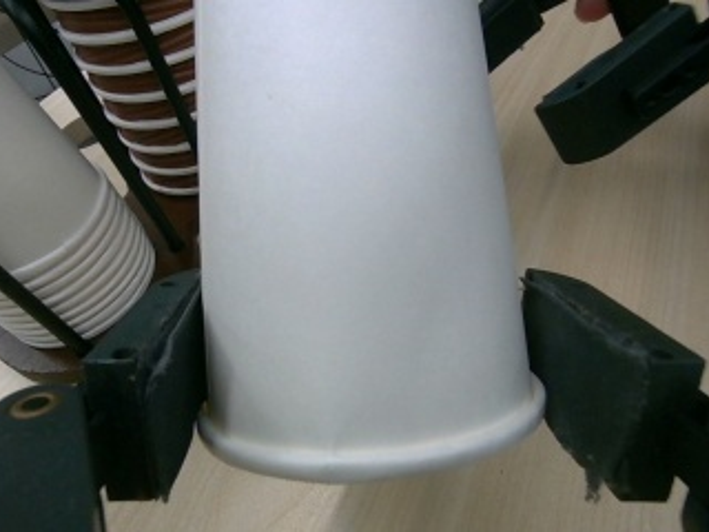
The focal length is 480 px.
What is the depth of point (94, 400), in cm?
6.5
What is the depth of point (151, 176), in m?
0.258
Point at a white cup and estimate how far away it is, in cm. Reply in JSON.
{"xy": [375, 384], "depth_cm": 6.9}
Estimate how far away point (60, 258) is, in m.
0.182
